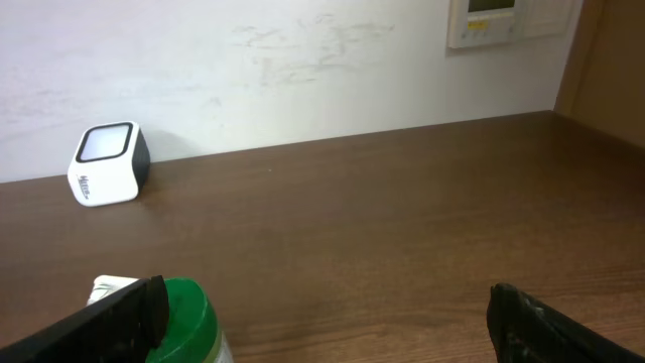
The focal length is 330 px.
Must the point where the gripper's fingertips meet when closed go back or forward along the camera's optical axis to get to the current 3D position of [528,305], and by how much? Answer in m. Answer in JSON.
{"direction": "back", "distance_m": 0.018}

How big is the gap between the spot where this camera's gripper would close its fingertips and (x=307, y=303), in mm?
224

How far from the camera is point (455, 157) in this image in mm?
530

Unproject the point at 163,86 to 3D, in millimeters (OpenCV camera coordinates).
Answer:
(-264, -159, 551)

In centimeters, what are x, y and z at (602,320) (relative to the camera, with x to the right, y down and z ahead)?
(23.0, 11.4, 26.4)

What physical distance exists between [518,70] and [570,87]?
11.4 centimetres

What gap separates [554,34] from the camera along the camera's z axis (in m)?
0.598

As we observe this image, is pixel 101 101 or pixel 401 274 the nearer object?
pixel 401 274

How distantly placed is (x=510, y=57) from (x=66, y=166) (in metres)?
0.851

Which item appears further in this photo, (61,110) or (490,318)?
(61,110)

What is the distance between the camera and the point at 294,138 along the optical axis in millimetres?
629

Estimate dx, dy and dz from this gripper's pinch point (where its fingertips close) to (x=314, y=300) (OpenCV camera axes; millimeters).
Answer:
(-4, 78, 211)

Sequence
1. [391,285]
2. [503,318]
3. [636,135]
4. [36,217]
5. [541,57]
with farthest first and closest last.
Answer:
[541,57], [636,135], [36,217], [391,285], [503,318]

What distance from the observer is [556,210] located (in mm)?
391

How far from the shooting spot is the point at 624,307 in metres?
0.272

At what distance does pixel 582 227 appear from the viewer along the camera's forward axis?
0.361m

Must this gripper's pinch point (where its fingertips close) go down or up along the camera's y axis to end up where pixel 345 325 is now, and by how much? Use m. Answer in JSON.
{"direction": "down", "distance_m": 0.090}

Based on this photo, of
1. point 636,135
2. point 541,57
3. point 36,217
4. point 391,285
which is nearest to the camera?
point 391,285

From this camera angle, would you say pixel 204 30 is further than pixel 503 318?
Yes

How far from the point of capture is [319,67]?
0.570 meters

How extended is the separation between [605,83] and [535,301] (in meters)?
0.692

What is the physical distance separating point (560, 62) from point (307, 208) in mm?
579

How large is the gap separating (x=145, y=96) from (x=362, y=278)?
1.562 feet

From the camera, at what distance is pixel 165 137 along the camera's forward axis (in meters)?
0.596

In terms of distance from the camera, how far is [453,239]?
362mm

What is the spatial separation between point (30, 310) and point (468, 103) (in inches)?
28.32

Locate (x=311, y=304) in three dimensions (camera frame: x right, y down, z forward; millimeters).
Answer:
(-7, 115, 303)
